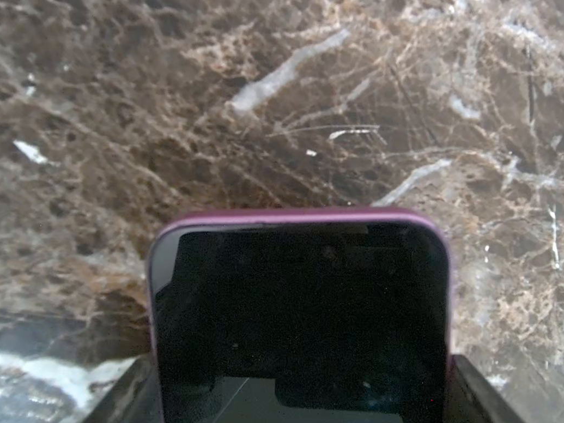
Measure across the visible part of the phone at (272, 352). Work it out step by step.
Actual span: about 7.1 cm
Endpoints: (154, 352), (448, 352)
Span in the image = 448 - 154 = 294 px
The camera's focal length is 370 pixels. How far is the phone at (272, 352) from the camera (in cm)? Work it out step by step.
Distance = focal length * actual span / span in the image = 370 * 7.1 / 294 = 8.9 cm
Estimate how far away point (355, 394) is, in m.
0.09
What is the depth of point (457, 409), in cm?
8.3
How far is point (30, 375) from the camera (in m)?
0.09
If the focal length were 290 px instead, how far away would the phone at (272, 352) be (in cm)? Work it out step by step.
Distance = focal length * actual span / span in the image = 290 * 7.1 / 294 = 7.0 cm
